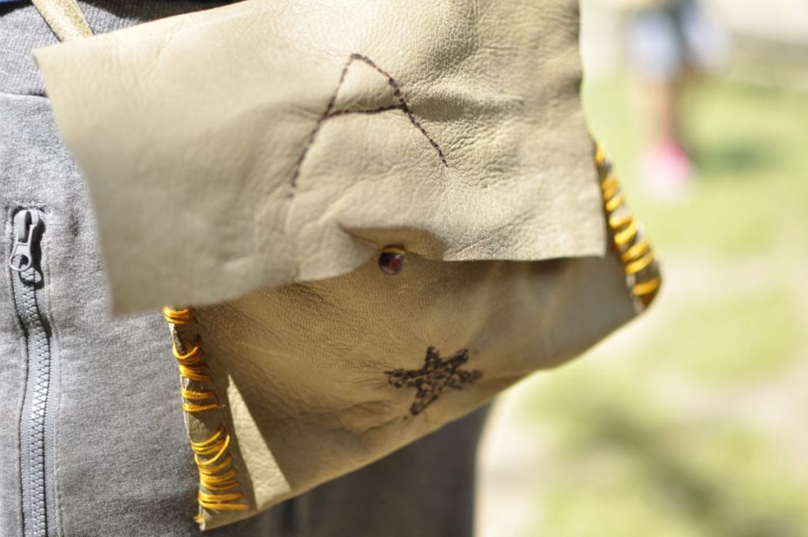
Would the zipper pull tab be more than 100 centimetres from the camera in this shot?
no
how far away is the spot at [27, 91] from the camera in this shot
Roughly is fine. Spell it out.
sixty-one centimetres
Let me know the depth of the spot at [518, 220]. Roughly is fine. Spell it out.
sixty-six centimetres
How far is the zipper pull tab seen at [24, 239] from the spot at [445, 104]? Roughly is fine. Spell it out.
nineteen centimetres
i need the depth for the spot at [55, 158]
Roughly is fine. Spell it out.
sixty-one centimetres
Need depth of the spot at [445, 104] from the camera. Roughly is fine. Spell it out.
sixty-three centimetres
